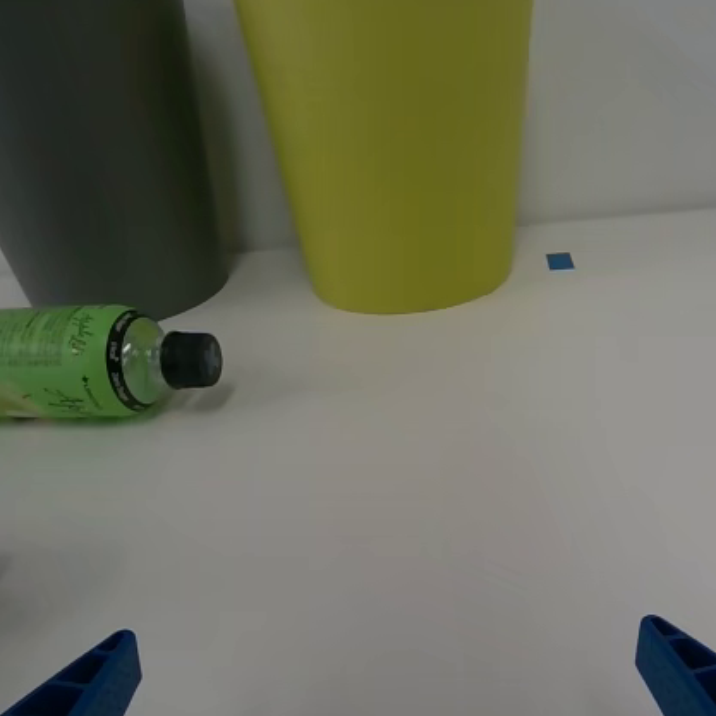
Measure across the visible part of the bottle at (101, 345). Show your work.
Physical span: about 6.4 cm
Edges: (101, 304), (101, 419)
Span in pixels = 419 - 304 = 115 px
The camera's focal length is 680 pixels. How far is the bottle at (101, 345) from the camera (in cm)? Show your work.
Distance = focal length * physical span / span in pixels = 680 * 6.4 / 115 = 37.8 cm
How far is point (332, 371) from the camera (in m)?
0.413
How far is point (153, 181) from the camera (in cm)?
47.0
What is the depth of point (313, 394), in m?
0.393
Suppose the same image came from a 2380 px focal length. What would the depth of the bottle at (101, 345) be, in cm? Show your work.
Distance = focal length * physical span / span in pixels = 2380 * 6.4 / 115 = 132.5 cm
